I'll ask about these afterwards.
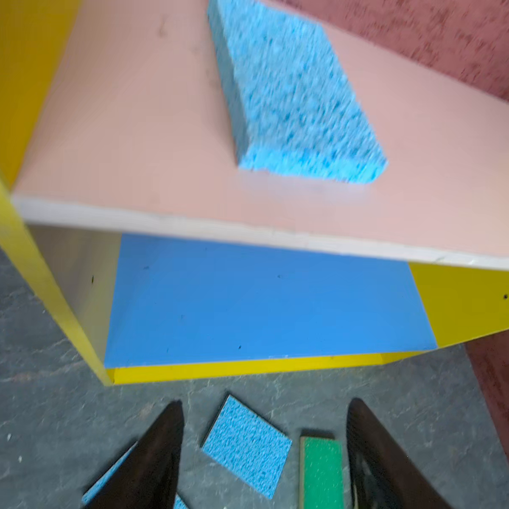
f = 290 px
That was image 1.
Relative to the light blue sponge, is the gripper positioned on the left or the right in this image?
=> left
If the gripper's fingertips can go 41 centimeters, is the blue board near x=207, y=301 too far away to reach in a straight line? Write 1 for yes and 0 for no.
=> 0
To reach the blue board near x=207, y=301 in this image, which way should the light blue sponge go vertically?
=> down
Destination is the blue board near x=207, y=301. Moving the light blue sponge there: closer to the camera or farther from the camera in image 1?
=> farther
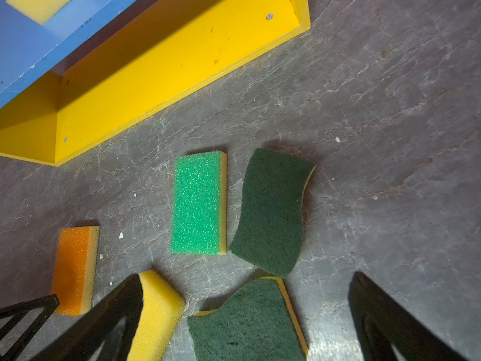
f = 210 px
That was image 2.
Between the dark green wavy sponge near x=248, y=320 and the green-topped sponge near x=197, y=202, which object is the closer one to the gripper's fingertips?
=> dark green wavy sponge
